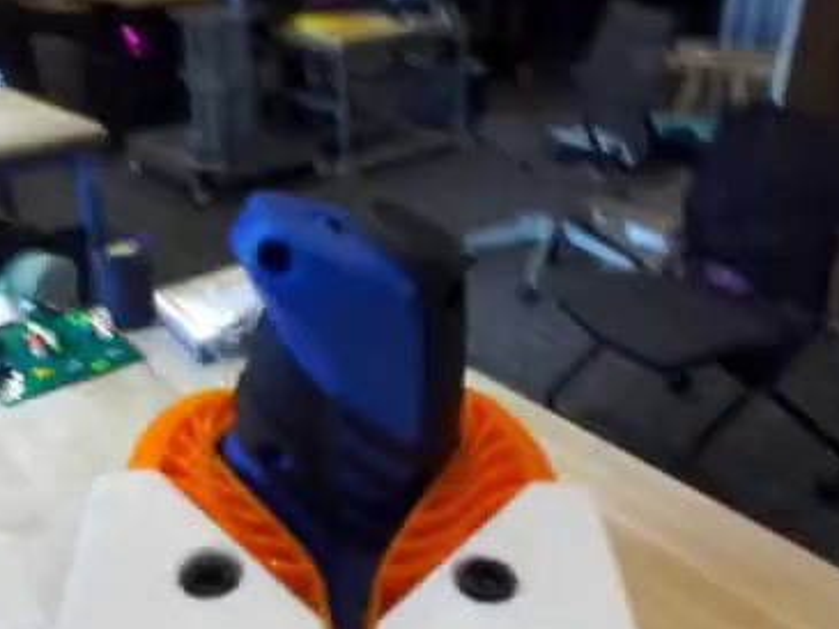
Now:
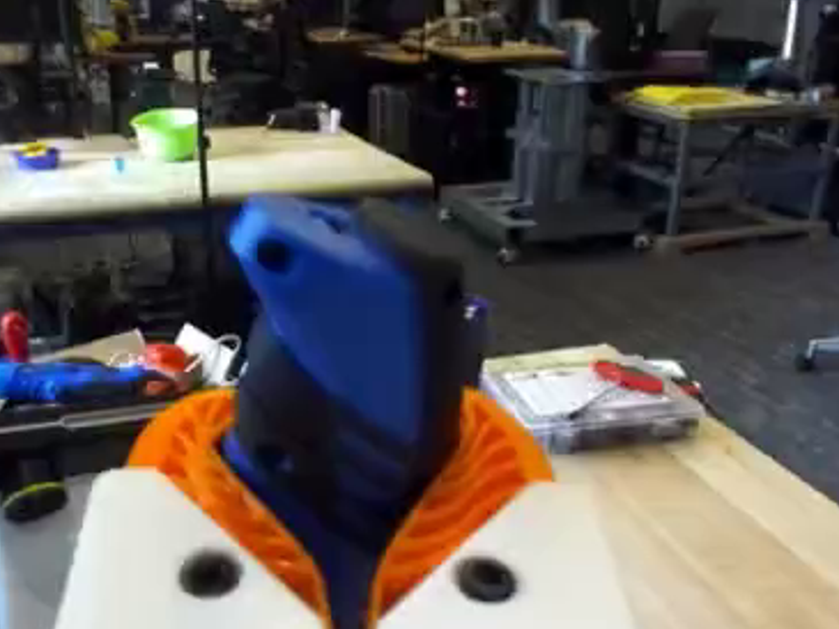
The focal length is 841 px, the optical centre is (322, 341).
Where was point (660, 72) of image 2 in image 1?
[312, 5]
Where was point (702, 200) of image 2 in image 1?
[368, 124]
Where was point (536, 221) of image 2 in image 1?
[225, 162]
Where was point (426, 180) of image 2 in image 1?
[103, 132]
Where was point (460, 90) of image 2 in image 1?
[129, 37]
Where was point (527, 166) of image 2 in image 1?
[206, 108]
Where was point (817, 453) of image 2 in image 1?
[481, 330]
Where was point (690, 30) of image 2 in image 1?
out of view
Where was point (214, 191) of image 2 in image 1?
out of view
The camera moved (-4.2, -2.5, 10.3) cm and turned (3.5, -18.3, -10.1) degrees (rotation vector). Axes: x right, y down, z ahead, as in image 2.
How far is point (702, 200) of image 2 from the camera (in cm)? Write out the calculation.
Same point in image 1: (368, 124)
Lens distortion: small
With the camera's turn undone = (368, 124) rotated by (-3.5, 18.3, 10.1) degrees = (685, 200)
Shift in x = 685 - 702 = -17 px
Pixels from centre = 685 - 322 = 363 px
Depth = (focal length × move right - pixels from centre × move ahead) / shift = (841 × (-4.2) - 363 × 10.3) / (-17) = (-3532.2 - 3738.9) / (-17) = -7271.1 / (-17) = 427.7 cm
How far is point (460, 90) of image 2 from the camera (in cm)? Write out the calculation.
Same point in image 1: (129, 37)
Lens distortion: small
With the camera's turn undone = (129, 37) rotated by (-3.5, 18.3, 10.1) degrees = (451, 92)
Shift in x = 451 - 460 = -9 px, too small to triangulate
Depth by eye ≈ 466.6 cm
